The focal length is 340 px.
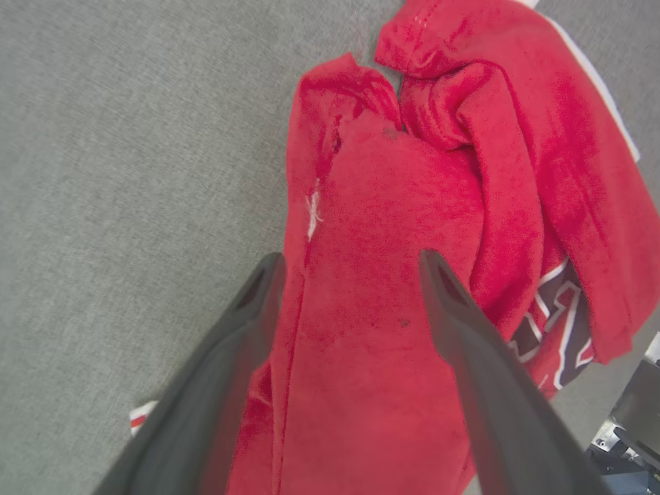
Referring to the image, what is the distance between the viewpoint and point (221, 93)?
0.17 meters

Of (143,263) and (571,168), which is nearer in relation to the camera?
(571,168)

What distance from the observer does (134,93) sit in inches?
6.63

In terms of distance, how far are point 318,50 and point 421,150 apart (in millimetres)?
73

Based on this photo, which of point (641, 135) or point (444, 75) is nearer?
point (444, 75)

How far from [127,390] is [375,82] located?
19.6cm

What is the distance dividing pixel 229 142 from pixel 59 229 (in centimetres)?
9.5

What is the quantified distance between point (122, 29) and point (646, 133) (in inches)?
11.51

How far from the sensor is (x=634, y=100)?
0.17 metres

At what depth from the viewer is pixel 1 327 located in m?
0.18

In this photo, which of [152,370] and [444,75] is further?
[152,370]

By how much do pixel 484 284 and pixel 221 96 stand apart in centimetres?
15.2

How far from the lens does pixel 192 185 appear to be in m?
0.17

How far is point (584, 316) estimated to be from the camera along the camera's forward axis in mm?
146

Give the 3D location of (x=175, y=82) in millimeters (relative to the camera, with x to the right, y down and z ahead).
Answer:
(-75, -80, 167)

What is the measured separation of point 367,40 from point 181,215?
0.13 m

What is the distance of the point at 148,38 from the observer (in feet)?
0.55

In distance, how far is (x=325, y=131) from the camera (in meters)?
0.15

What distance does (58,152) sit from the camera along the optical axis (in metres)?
0.17

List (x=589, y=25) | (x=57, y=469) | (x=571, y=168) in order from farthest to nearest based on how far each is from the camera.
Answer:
(x=57, y=469), (x=589, y=25), (x=571, y=168)

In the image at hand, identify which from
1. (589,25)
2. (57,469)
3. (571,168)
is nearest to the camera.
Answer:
(571,168)

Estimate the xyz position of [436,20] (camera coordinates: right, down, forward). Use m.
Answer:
(0.047, -0.101, 0.140)

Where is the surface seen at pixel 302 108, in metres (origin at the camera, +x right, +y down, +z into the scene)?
(-0.012, -0.061, 0.148)
